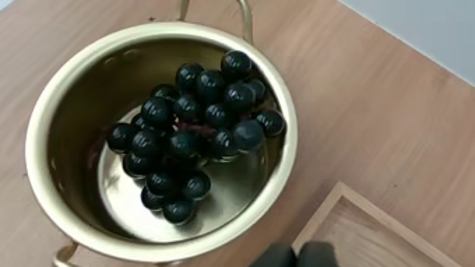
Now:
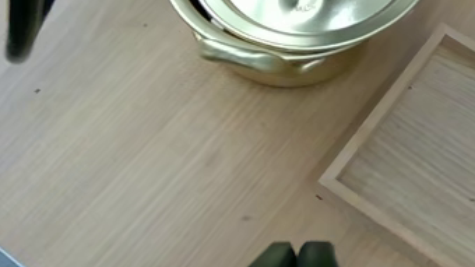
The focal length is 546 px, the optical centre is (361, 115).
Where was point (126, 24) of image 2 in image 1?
[3, 173]
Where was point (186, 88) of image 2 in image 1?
hidden
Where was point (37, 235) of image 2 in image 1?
out of view
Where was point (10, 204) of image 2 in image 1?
out of view
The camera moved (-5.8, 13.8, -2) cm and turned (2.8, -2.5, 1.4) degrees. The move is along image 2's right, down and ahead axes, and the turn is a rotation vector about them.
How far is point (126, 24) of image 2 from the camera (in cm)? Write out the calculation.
Match in image 1: (3, 173)
Lens distortion: too large to triangulate
Depth ≈ 41.6 cm
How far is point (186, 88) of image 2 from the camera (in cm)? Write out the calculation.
Match in image 1: hidden, so can't triangulate
Depth ≈ 39.5 cm
